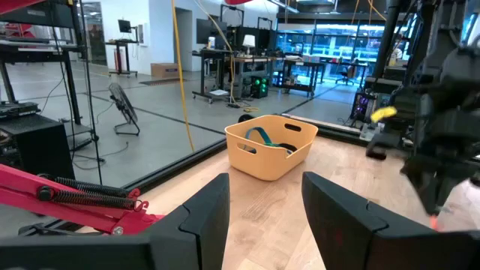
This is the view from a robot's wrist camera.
end effector to the workstation at pixel 252,184 axial (millimetres):
299
gripper-frame vertical shift to the workstation at pixel 252,184 (millimetres):
down by 180
